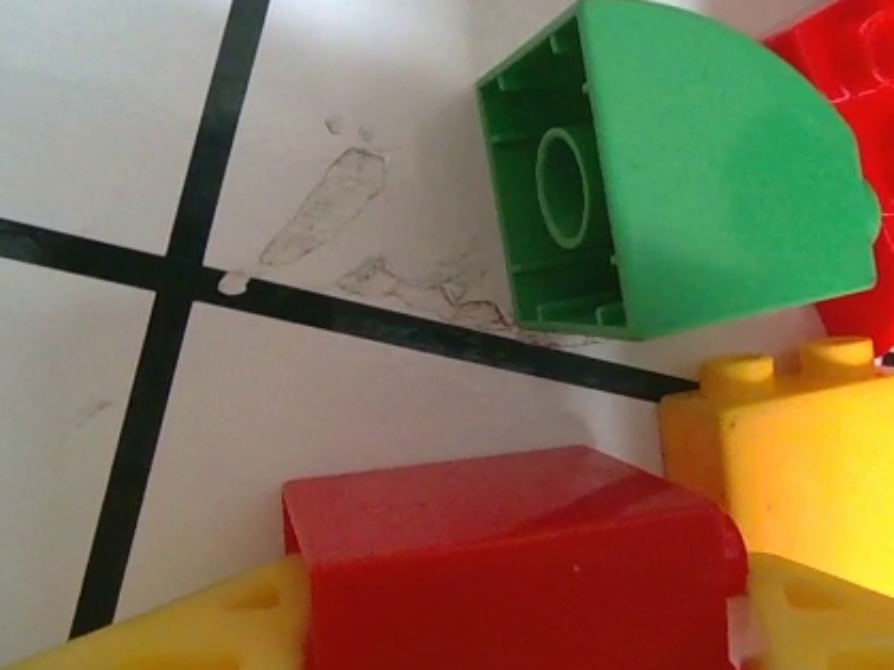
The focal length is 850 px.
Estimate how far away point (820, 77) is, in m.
0.100
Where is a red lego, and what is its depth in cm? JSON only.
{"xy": [519, 641], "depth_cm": 6.7}
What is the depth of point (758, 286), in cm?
8.3
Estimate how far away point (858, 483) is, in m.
0.107
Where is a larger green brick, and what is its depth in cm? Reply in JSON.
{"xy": [679, 188], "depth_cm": 7.9}
